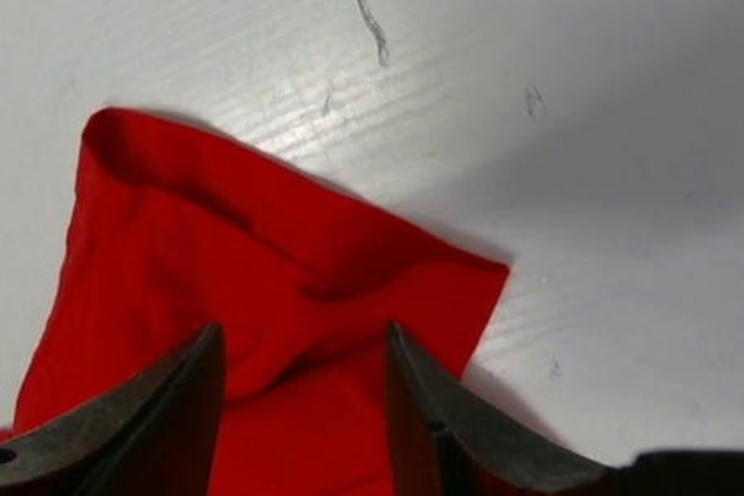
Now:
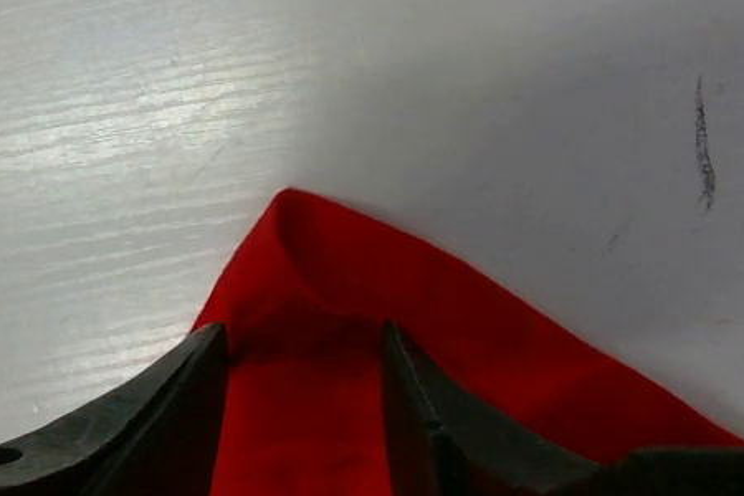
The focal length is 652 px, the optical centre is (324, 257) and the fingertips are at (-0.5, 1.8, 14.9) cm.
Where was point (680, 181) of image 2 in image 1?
[359, 40]
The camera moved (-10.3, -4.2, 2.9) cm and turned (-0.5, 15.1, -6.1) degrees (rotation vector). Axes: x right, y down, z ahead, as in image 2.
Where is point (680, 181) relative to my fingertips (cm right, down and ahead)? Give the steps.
Match in image 1: (359, 40)
Lens distortion: small
Corrected for the turn = (359, 40) rotated by (0.5, -15.1, 6.1) degrees = (209, 26)
Shift in x = 209 - 680 = -471 px
Pixels from centre = 209 - 324 = -115 px
Depth = (focal length * move right - pixels from centre * move ahead) / shift = (652 * (-10.3) - (-115) * 2.9) / (-471) = (-6715.6 - (-333.5)) / (-471) = -6382.1 / (-471) = 13.6 cm
Right of the camera = (x - centre x) * depth / focal length = (680 - 324) * 13.6 / 652 = 7.4 cm
Down from the camera = (y - centre y) * depth / focal length = (181 - 257) * 13.6 / 652 = -1.6 cm
From the fingertips = (right, down, depth) - fingertips = (7.4, -1.6, 13.6) - (-0.5, 1.8, 14.9) = (7.9, -3.4, -1.3) cm
Would closing now pinch that exact spot? no
